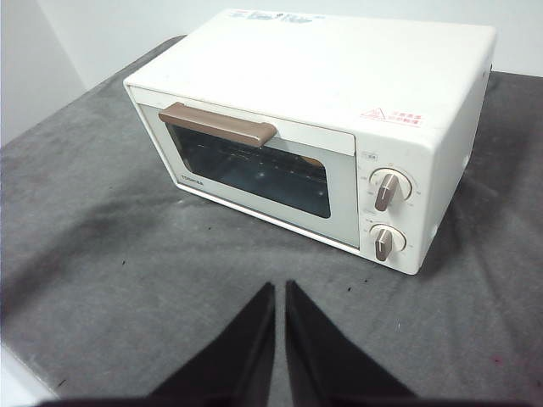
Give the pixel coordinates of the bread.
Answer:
(311,162)

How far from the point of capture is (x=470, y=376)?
1.168 feet

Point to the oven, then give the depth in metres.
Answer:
[322,111], 0.335 metres

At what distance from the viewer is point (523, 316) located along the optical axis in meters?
0.38

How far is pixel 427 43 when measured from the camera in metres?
0.38

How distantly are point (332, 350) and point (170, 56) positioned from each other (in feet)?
1.52

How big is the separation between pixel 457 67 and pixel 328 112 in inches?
4.94

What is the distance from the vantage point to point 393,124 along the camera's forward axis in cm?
30.5

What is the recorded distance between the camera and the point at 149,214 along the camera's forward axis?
0.58 metres

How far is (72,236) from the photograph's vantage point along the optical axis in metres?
0.58

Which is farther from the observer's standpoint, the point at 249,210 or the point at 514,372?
the point at 249,210

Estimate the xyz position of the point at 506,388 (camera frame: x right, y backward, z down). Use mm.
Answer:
(205, -344, 168)

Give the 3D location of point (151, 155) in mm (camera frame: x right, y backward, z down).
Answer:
(-227, -687, -84)

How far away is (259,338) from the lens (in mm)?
85

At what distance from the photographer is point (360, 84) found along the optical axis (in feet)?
1.16

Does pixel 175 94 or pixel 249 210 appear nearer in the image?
pixel 175 94

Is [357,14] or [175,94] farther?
[357,14]

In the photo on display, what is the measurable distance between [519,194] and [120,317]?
51.9 centimetres

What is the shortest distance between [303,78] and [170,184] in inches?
12.96
